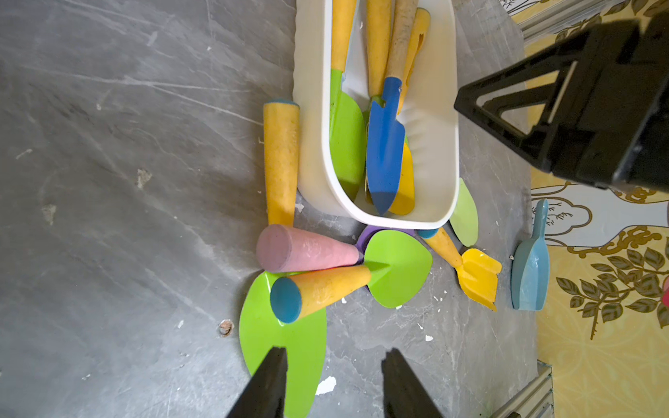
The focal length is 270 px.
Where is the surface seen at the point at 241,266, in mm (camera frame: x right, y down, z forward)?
(-67, 39, 189)

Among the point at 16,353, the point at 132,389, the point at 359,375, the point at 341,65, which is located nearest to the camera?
the point at 16,353

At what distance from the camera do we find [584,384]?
0.56 metres

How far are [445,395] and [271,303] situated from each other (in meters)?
0.30

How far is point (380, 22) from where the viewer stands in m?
0.27

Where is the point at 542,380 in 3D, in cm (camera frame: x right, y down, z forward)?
(42.8, 33.1, 55.4)

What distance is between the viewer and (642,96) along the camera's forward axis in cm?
11.4

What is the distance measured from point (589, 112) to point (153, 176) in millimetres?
234

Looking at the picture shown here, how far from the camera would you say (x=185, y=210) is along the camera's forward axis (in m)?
0.17

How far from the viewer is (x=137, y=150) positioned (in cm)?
15.6

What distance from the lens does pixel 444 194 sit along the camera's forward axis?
0.26m

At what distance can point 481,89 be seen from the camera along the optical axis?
0.19 meters

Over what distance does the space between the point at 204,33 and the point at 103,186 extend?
0.12 meters

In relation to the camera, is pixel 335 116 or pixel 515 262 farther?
pixel 515 262

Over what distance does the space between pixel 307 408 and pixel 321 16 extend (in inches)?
10.21

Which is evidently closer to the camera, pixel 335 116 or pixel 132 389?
pixel 132 389

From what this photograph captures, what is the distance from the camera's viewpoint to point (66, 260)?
133 millimetres

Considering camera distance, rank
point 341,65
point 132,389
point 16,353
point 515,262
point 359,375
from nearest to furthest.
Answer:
point 16,353
point 132,389
point 341,65
point 359,375
point 515,262

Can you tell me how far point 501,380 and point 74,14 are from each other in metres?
0.63

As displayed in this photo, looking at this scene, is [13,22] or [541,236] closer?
[13,22]

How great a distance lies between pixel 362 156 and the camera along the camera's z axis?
0.26 meters

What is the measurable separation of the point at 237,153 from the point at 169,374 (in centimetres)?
14.0

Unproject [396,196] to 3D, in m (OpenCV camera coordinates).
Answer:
(0.063, -0.012, 0.271)
